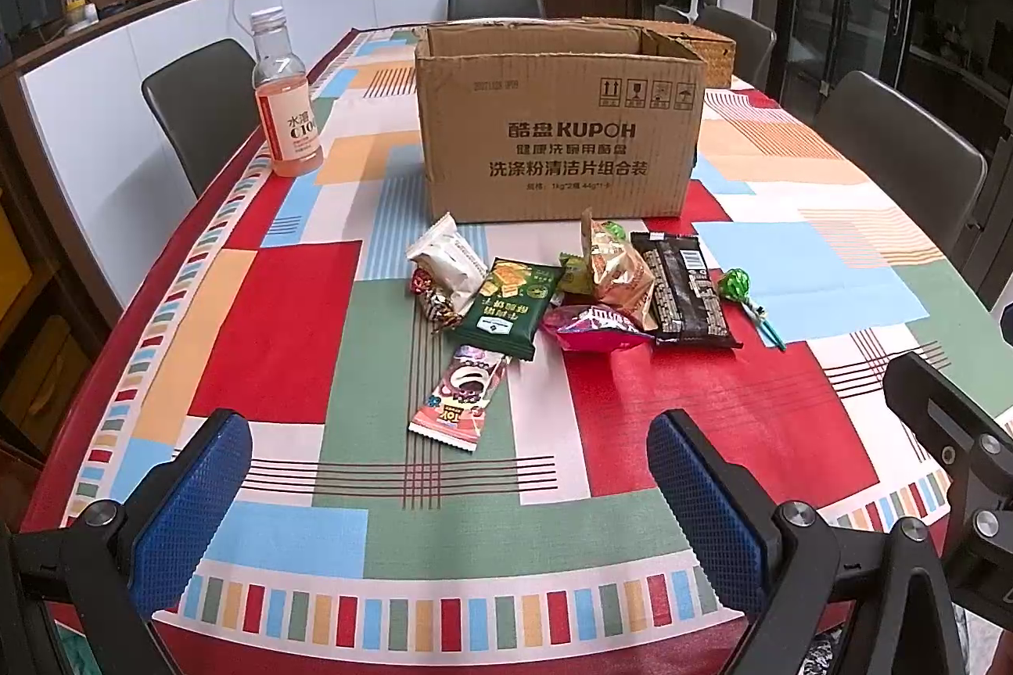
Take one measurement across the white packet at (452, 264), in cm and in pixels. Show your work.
Actual size ≈ 3.4 cm
Opposite edges: (436, 280), (472, 248)
Size in the image = √((472 - 436)² + (280 - 248)²) = 48 px
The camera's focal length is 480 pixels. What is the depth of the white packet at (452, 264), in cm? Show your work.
Distance = focal length · actual size / size in the image = 480 · 3.4 / 48 = 34.0 cm
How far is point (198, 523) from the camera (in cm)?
7.8
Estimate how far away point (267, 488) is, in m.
0.24
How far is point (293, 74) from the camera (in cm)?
47.1
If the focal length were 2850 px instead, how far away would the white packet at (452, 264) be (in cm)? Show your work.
Distance = focal length · actual size / size in the image = 2850 · 3.4 / 48 = 201.9 cm
